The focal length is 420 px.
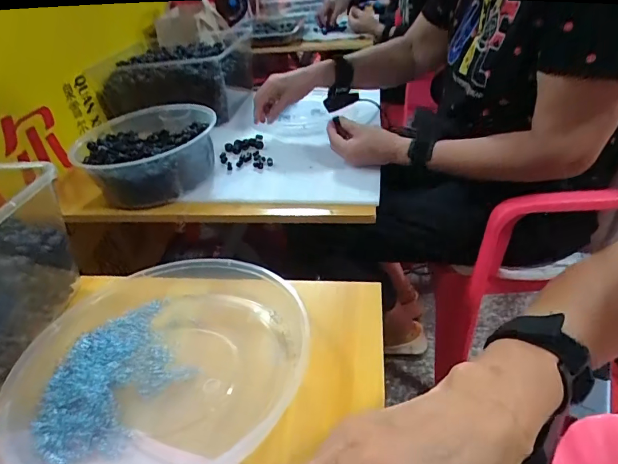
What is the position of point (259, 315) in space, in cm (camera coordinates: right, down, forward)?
(-4.8, 8.2, 41.4)

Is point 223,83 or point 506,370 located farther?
point 223,83

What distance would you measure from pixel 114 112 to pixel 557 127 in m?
0.87

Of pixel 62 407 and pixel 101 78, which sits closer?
pixel 62 407

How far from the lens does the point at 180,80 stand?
2.848 feet

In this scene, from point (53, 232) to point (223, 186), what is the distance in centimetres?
34.8

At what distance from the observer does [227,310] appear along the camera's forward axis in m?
0.43

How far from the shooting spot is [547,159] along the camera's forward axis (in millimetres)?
560

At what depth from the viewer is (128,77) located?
90.7 centimetres

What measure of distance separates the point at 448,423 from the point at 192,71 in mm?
805

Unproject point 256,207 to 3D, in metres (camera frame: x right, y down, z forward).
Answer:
(-0.082, -0.039, 0.660)

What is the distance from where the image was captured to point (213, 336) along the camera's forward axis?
400 millimetres

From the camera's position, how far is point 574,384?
243 mm

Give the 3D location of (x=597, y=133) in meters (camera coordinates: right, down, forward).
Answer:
(0.360, -0.123, 0.529)

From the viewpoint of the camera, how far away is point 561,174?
0.57 metres

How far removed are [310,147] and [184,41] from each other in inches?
18.29

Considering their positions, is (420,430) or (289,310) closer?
(420,430)

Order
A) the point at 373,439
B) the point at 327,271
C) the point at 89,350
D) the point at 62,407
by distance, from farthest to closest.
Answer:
the point at 327,271, the point at 89,350, the point at 62,407, the point at 373,439

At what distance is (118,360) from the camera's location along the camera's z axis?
0.37m

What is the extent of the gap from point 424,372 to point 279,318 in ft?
2.20

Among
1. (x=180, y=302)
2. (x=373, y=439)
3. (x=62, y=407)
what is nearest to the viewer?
(x=373, y=439)

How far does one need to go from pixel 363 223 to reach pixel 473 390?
0.43 metres

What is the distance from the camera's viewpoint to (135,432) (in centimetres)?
31.9
